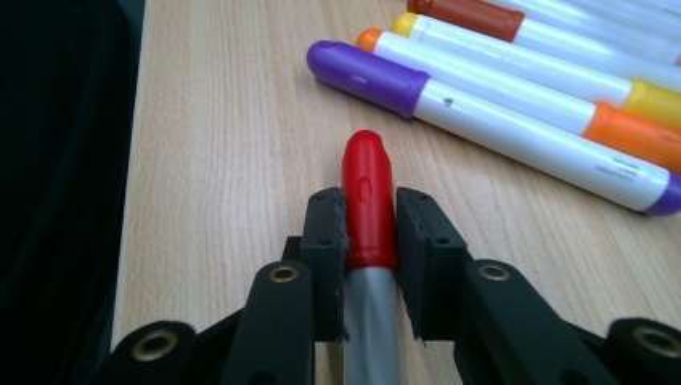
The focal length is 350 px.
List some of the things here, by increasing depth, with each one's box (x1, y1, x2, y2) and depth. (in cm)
- purple marker: [307, 40, 681, 215]; 10.8 cm
- orange marker: [357, 29, 681, 173]; 11.7 cm
- yellow marker: [392, 13, 681, 130]; 12.1 cm

